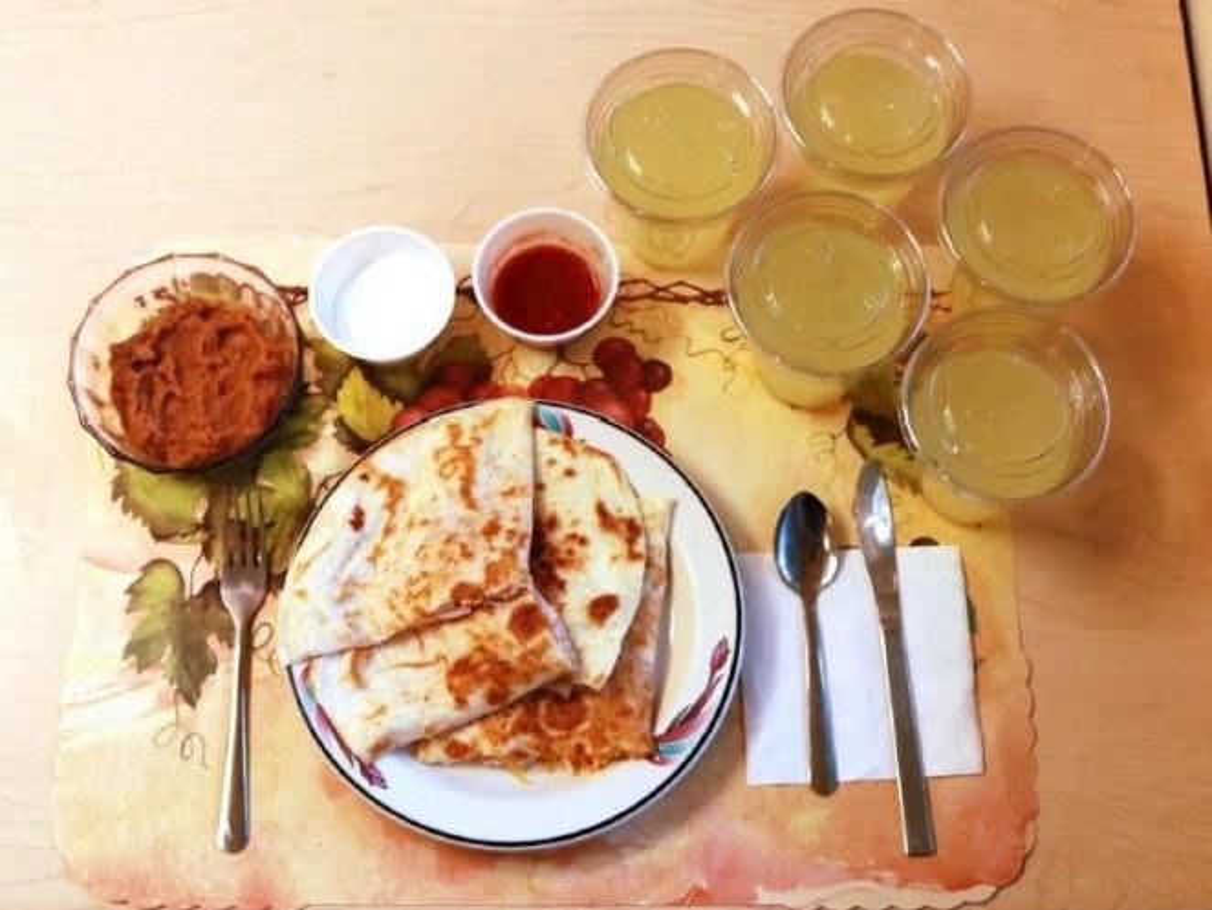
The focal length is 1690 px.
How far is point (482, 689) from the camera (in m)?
0.822
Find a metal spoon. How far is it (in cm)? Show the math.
Pixel: (808, 579)
Edge pixels: (800, 491), (822, 795)
Size in the image = sqrt((822 - 800)**2 + (795 - 491)**2) = 305 px
True size ~ 15.9 cm
Depth = focal length * true size / size in the image = 1690 * 15.9 / 305 = 88.1 cm
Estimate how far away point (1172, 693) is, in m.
0.874
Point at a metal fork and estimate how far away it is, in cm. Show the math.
Pixel: (242, 612)
Edge pixels: (231, 850), (246, 487)
Size in the image = sqrt((246 - 231)**2 + (850 - 487)**2) = 363 px
True size ~ 18.7 cm
Depth = focal length * true size / size in the image = 1690 * 18.7 / 363 = 87.1 cm
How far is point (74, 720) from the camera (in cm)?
85.9
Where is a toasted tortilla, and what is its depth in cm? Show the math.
Pixel: (442, 674)
Edge pixels: (324, 711), (562, 634)
Size in the image = sqrt((562 - 324)**2 + (711 - 634)**2) = 250 px
True size ~ 12.2 cm
Depth = focal length * true size / size in the image = 1690 * 12.2 / 250 = 82.5 cm
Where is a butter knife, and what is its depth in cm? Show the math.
Pixel: (896, 658)
Edge pixels: (870, 460), (921, 855)
Size in the image = sqrt((921 - 870)**2 + (855 - 460)**2) = 398 px
True size ~ 20.4 cm
Depth = focal length * true size / size in the image = 1690 * 20.4 / 398 = 86.6 cm
